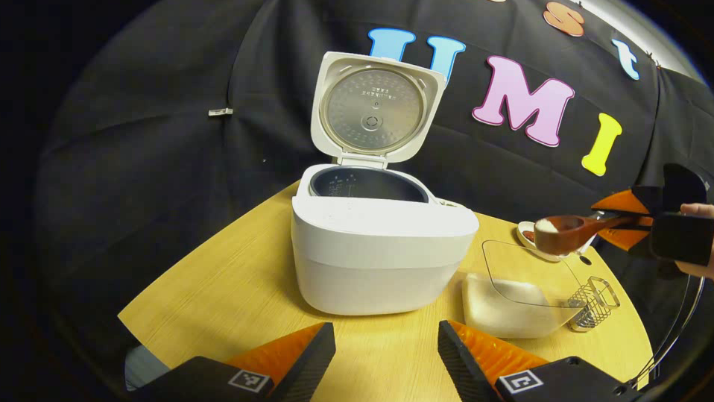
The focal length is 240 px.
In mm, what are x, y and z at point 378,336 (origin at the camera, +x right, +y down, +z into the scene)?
(25, 216, 284)

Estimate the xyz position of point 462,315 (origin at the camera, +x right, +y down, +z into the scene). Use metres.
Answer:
(0.175, 0.218, 0.330)

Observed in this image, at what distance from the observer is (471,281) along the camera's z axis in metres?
0.373

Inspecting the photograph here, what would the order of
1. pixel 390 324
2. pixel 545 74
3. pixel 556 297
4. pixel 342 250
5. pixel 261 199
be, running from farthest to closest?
1. pixel 261 199
2. pixel 545 74
3. pixel 556 297
4. pixel 390 324
5. pixel 342 250

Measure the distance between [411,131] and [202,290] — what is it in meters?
0.512

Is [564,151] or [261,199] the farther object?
[261,199]

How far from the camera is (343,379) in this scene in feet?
0.699

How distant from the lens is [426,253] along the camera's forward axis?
246mm

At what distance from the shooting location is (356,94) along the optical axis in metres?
0.411

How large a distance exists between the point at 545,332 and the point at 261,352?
1.417 ft

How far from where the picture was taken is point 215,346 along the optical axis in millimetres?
218

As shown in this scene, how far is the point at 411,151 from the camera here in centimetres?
48.7

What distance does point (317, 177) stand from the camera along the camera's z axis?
16.16 inches

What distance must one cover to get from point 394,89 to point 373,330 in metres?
0.468

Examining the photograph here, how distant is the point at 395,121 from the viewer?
0.449 m

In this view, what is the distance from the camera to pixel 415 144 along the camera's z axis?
1.564 feet

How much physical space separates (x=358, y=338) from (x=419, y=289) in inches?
4.62

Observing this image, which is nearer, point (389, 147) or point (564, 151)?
point (389, 147)

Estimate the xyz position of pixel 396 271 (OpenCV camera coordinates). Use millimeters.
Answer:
(45, 92, 258)

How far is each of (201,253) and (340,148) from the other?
0.365m

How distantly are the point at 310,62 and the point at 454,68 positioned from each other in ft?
1.639

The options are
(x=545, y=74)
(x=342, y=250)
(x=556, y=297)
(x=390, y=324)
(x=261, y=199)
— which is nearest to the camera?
(x=342, y=250)
